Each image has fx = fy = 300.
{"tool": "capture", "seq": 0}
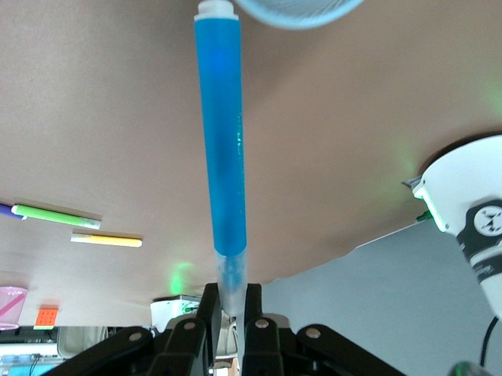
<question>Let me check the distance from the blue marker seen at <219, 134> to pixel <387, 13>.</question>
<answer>24.7 centimetres</answer>
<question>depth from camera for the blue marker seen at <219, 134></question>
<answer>I'd estimate 9.9 centimetres.</answer>
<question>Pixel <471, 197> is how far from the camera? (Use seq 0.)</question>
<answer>Pixel <471, 197> sits about 40.9 centimetres away.</answer>
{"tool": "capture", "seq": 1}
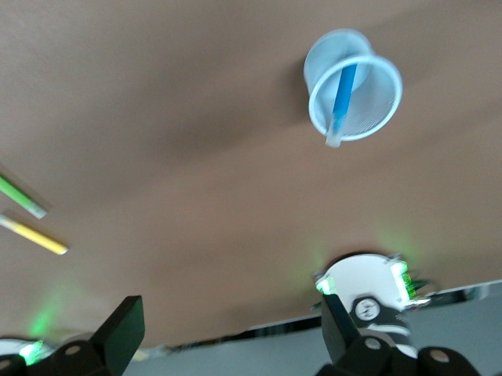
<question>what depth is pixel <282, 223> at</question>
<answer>That's 56.2 centimetres.</answer>
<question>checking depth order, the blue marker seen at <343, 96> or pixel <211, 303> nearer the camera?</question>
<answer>It looks like the blue marker seen at <343, 96> is nearer.</answer>
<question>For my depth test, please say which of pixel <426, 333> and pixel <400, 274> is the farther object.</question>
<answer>Pixel <426, 333> is the more distant one.</answer>
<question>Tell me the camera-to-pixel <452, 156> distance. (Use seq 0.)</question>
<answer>Its depth is about 43.1 centimetres.</answer>
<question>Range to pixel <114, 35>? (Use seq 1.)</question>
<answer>Estimated at 34.7 centimetres.</answer>
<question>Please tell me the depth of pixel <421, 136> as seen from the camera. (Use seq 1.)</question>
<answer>43.5 centimetres or so.</answer>
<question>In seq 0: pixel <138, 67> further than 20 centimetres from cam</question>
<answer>Yes</answer>
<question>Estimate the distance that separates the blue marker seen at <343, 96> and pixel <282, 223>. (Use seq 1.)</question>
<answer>Around 29.1 centimetres, point to point.</answer>
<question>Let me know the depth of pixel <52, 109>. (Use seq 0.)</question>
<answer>Depth: 32.4 centimetres.</answer>
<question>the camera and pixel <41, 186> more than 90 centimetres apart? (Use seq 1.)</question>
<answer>No</answer>
